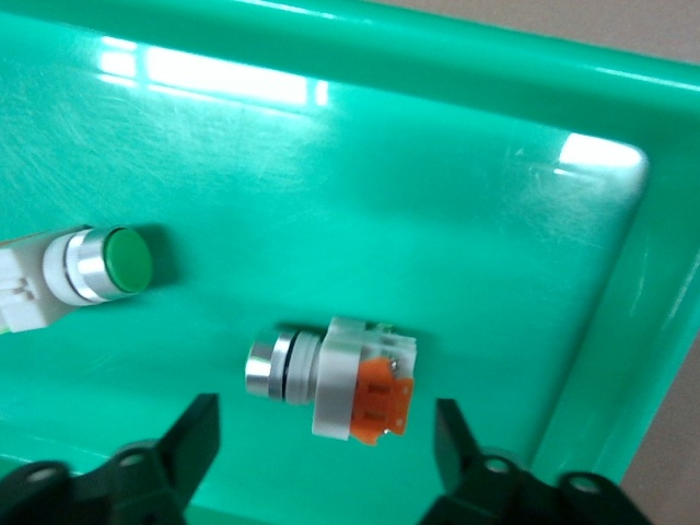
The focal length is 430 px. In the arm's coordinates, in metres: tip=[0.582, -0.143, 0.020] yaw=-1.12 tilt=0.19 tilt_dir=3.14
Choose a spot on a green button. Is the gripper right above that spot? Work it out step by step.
Green button: pixel (127, 256)
Where the gripper would land: (326, 427)
Offset right in the image ≈ -0.072 m
Offset up in the image ≈ 0.068 m
Image right, in the arm's axes = (cos(yaw), sin(yaw)) = (cos(-1.12), sin(-1.12)) = (0.436, -0.900)
Image up, in the arm's axes = (-sin(yaw), cos(yaw)) = (0.900, 0.436)
Move = offset right × image right + offset up × image up = -0.072 × (0.436, -0.900) + 0.068 × (0.900, 0.436) = (0.030, 0.094) m
Target = tip + move = (0.582, -0.143) + (0.030, 0.094) = (0.612, -0.049) m
Length of the move = √(0.030² + 0.094²) = 0.099 m
Lined up (within 0.02 m)? 0.099 ≥ 0.02, so no
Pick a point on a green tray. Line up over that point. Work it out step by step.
Green tray: pixel (397, 166)
Where the gripper would land: (326, 427)
Offset right in the image ≈ 0.026 m
Offset up in the image ≈ 0.098 m
Image right, in the arm's axes = (cos(yaw), sin(yaw)) = (cos(-1.12), sin(-1.12)) = (0.436, -0.900)
Image up, in the arm's axes = (-sin(yaw), cos(yaw)) = (0.900, 0.436)
Move = offset right × image right + offset up × image up = 0.026 × (0.436, -0.900) + 0.098 × (0.900, 0.436) = (0.100, 0.019) m
Target = tip + move = (0.582, -0.143) + (0.100, 0.019) = (0.682, -0.124) m
Length of the move = √(0.100² + 0.019²) = 0.102 m
Already lined up (within 0.02 m)? 0.102 ≥ 0.02, so no
